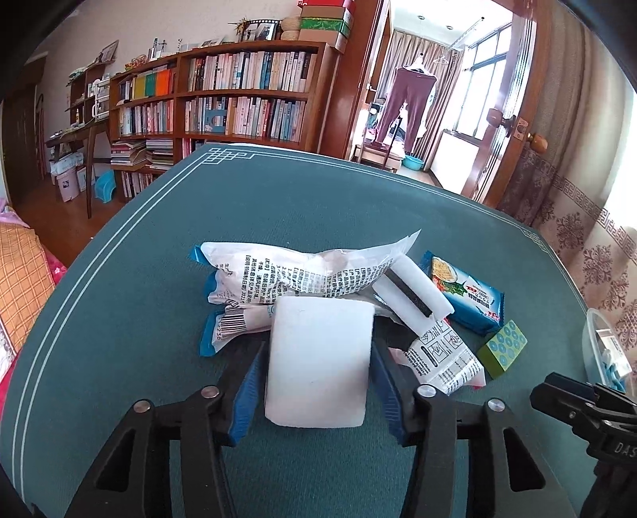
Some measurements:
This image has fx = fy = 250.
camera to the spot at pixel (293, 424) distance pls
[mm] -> Along the camera's viewing axis, the spot at pixel (293, 424) is 93 millimetres out.
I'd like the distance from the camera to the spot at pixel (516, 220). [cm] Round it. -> From the lens, the spot at pixel (516, 220) is about 43 centimetres away.
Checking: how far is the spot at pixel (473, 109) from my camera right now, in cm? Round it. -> The spot at pixel (473, 109) appears at a camera distance of 232 centimetres.
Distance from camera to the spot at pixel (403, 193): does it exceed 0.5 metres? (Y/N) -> N
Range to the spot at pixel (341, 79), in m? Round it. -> The distance from the camera to the spot at pixel (341, 79) is 0.91 metres.
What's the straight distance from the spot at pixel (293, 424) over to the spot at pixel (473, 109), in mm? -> Straight-line distance, the spot at pixel (293, 424) to the spot at pixel (473, 109): 3968 millimetres.
